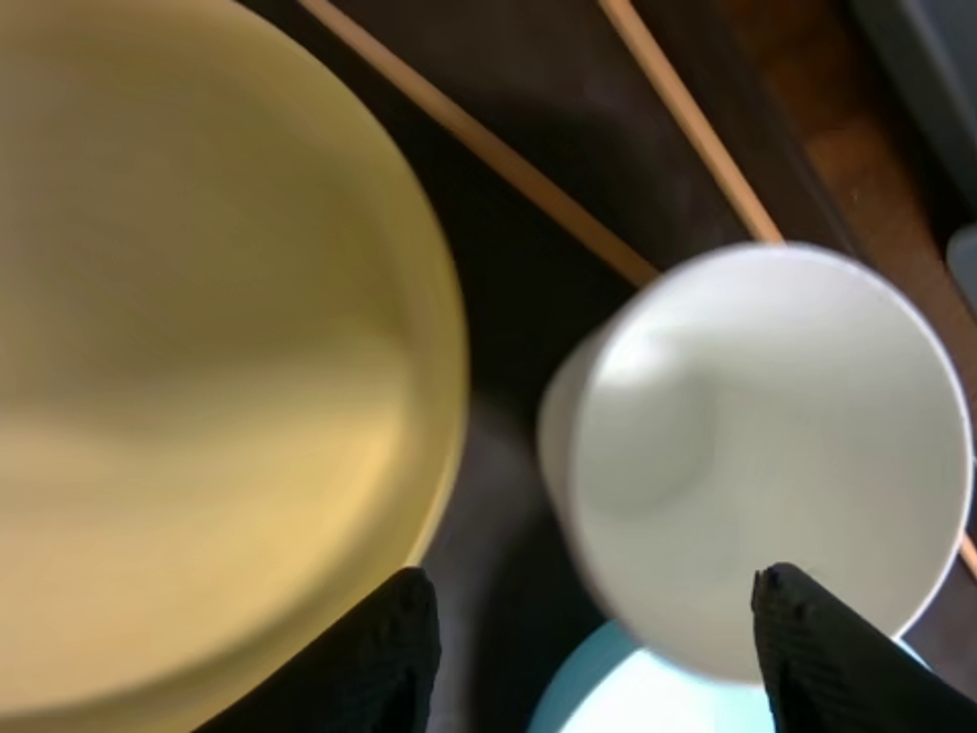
(1) Along the approach direction, how far is the dark-brown serving tray at (x=528, y=60) past the fingertips? In centimeters, please. No need to be exact.
Solution: around 13 cm
(2) how much do we translate the arm in the plane perpendicular to the gripper's axis to target the dark-brown serving tray at (x=528, y=60)
In centimeters, please. No need to be exact.
Solution: left: 2 cm; up: 7 cm
